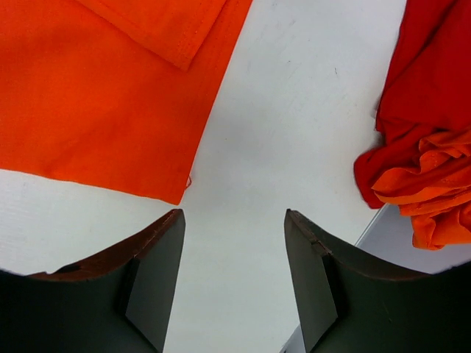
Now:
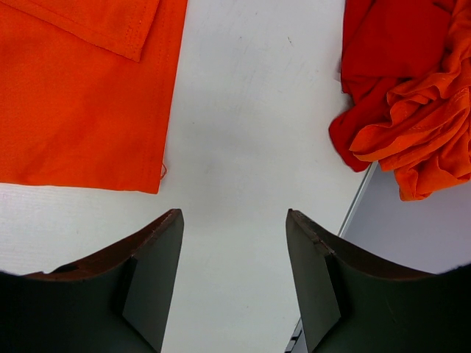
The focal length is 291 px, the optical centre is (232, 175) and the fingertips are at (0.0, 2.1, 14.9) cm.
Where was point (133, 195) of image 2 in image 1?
[155, 202]
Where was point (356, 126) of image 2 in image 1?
[382, 165]
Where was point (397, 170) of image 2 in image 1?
[416, 217]
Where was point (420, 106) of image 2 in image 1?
[451, 158]
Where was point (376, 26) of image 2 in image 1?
[424, 72]
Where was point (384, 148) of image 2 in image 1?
[409, 196]
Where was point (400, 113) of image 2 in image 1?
[430, 162]
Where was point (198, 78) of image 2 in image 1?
[240, 95]
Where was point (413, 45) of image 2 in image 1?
[456, 99]
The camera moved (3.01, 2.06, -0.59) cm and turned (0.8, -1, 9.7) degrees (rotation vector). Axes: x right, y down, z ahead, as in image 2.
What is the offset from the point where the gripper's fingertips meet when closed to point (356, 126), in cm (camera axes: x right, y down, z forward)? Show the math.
Match in image 1: (382, 165)
Lens distortion: small
With the camera's turn undone = (382, 165) rotated by (-0.8, 1, -9.7) degrees = (385, 143)
Parallax in x = 385 - 356 = 29 px
Pixels from centre = 385 - 232 = 153 px
Depth = (focal length * move right - pixels from centre * move ahead) / parallax = (291 * 3.01 - 153 * (-0.59)) / 29 = (875.91 - (-90.27)) / 29 = 966.18 / 29 = 33.3 cm
Right of the camera = (x - centre x) * depth / focal length = (356 - 232) * 33.3 / 291 = 14.2 cm
Down from the camera = (y - centre y) * depth / focal length = (126 - 175) * 33.3 / 291 = -5.6 cm
Offset = (right, down, depth) - fingertips = (14.2, -5.6, 33.3) - (0.0, 2.1, 14.9) = (14.2, -7.7, 18.4) cm
Between the fingers? no
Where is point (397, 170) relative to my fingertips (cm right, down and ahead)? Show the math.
Match in image 1: (416, 217)
Lens distortion: small
With the camera's turn undone = (416, 217) rotated by (-0.8, 1, -9.7) degrees = (428, 189)
Parallax in x = 428 - 397 = 31 px
Pixels from centre = 428 - 232 = 196 px
Depth = (focal length * move right - pixels from centre * move ahead) / parallax = (291 * 3.01 - 196 * (-0.59)) / 31 = (875.91 - (-115.64)) / 31 = 991.55 / 31 = 32.0 cm
Right of the camera ≈ 18.3 cm
Down from the camera ≈ -0.6 cm
Offset = (right, down, depth) - fingertips = (18.3, -0.6, 32.0) - (0.0, 2.1, 14.9) = (18.3, -2.7, 17.1) cm
Between the fingers? no
